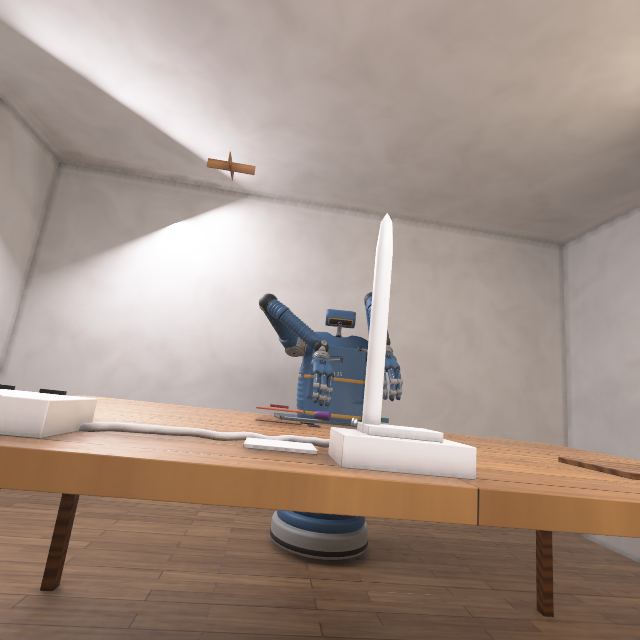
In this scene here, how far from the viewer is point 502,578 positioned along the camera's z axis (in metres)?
2.091

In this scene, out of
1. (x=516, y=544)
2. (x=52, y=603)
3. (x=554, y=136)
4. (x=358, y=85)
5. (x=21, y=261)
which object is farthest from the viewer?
(x=21, y=261)

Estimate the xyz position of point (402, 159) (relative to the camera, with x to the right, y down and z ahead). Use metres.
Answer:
(0.592, -1.152, 2.693)

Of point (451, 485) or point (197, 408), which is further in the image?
point (197, 408)

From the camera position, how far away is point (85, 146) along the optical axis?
9.686ft

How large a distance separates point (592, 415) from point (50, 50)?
453.0cm

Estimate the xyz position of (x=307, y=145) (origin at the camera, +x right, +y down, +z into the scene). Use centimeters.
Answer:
(-8.8, -123.5, 265.5)

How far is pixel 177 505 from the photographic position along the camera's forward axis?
2.729m

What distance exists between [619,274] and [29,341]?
4.713m

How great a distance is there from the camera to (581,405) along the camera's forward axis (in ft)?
10.618

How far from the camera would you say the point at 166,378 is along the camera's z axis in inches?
117.91

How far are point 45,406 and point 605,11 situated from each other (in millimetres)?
2407

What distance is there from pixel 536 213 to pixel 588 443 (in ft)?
6.473

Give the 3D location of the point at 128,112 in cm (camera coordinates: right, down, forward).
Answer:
(-128.7, -139.4, 252.2)

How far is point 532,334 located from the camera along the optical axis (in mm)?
3486

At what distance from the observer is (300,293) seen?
10.735ft

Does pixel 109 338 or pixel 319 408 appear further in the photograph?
pixel 109 338

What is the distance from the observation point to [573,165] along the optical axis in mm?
2562

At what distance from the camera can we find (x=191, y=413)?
133.8cm

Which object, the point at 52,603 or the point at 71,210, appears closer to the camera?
the point at 52,603

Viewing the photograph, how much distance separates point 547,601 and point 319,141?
2.886 m

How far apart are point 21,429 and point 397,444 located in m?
0.556

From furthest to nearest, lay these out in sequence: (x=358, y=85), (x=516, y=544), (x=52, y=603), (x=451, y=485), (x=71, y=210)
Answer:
1. (x=71, y=210)
2. (x=516, y=544)
3. (x=358, y=85)
4. (x=52, y=603)
5. (x=451, y=485)
